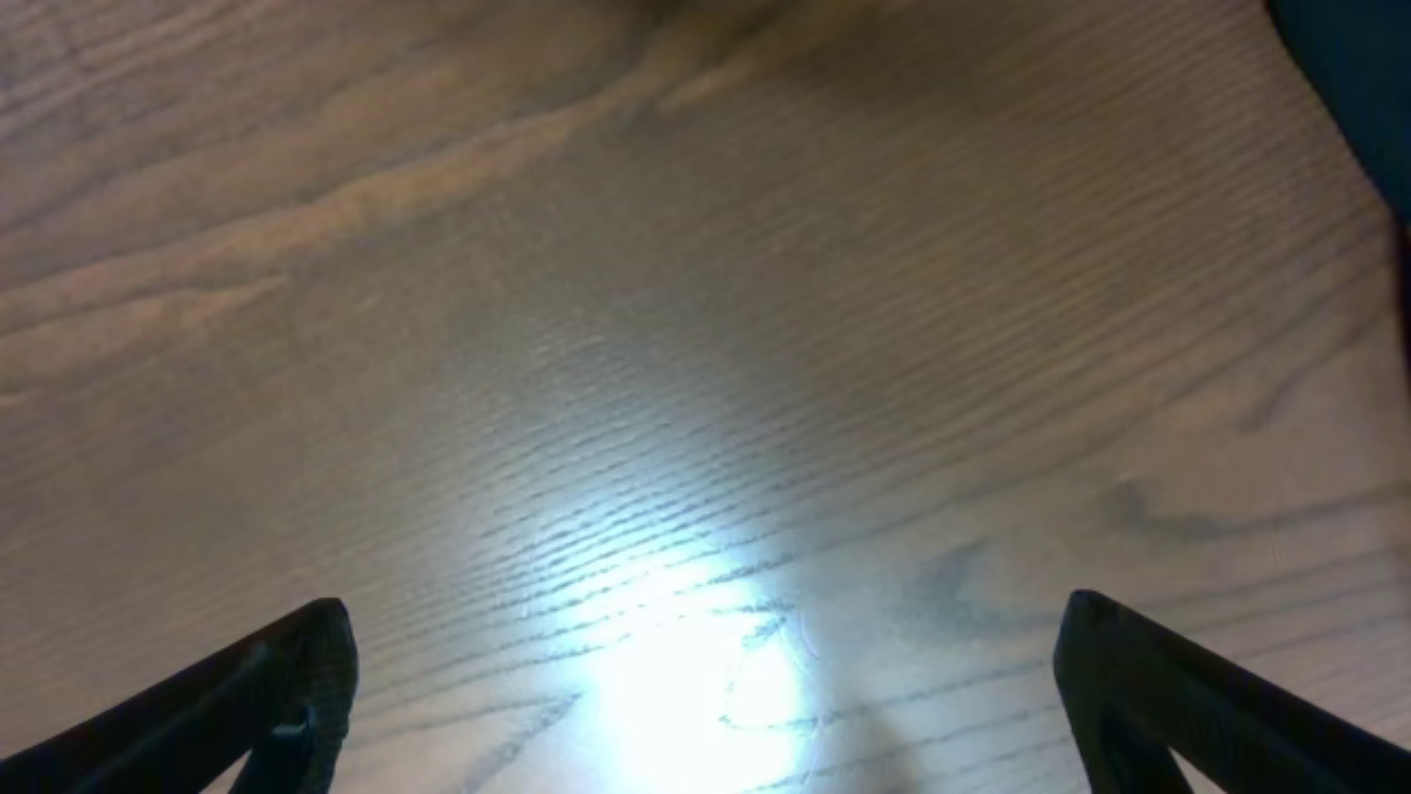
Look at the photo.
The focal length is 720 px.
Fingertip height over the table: 15.8 centimetres
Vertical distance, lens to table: 24.4 centimetres
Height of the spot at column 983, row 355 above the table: 0.0 centimetres
